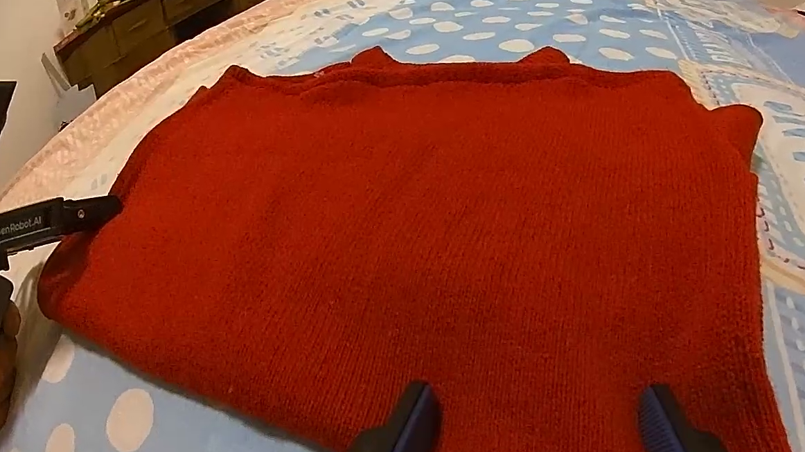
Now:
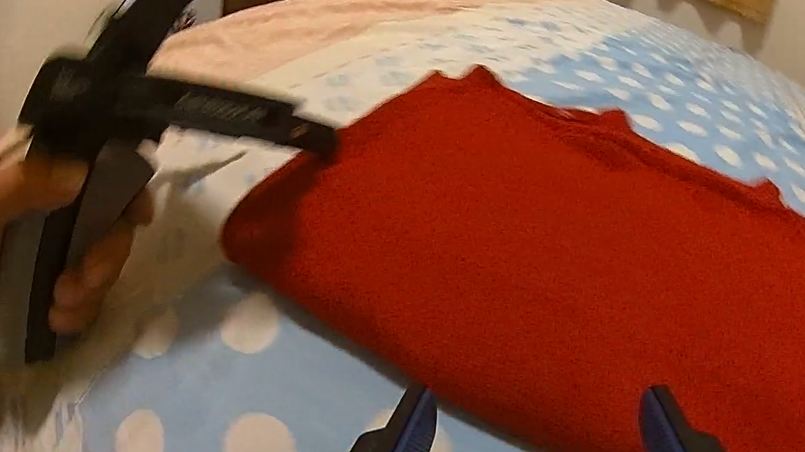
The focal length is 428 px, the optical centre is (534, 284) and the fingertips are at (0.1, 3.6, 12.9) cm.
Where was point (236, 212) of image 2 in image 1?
[40, 280]
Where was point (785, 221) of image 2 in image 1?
[559, 78]
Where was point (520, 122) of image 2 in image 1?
[262, 102]
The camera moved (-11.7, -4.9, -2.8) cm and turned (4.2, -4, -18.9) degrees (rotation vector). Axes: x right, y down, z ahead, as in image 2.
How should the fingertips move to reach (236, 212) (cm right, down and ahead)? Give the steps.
In image 1: (40, 280)
Lens distortion: too large to triangulate
Estimated depth: about 16.1 cm
Right of the camera: about -13.8 cm
Down from the camera: about -3.3 cm
From the fingertips = (right, down, depth) - fingertips = (-13.8, -3.3, 16.1) - (0.1, 3.6, 12.9) = (-13.9, -6.9, 3.2) cm
Would the fingertips close on that exact spot? no
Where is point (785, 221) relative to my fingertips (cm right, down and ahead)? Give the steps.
In image 1: (559, 78)
Lens distortion: too large to triangulate
Estimated depth: about 28.8 cm
Right of the camera: about 19.5 cm
Down from the camera: about -4.9 cm
From the fingertips = (right, down, depth) - fingertips = (19.5, -4.9, 28.8) - (0.1, 3.6, 12.9) = (19.4, -8.5, 15.9) cm
Would the fingertips close on that exact spot? no
